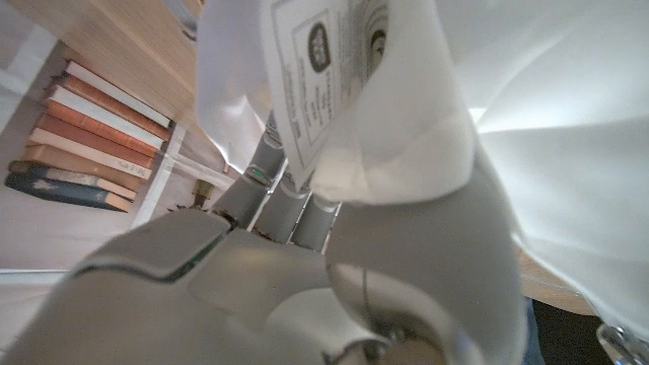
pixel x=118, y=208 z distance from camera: 0.35 meters
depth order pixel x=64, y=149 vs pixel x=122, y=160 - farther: pixel x=122, y=160
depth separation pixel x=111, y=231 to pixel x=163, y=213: 0.06 meters
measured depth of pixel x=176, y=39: 0.17 meters
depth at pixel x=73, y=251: 0.31 meters
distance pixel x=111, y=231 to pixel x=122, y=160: 0.10 meters
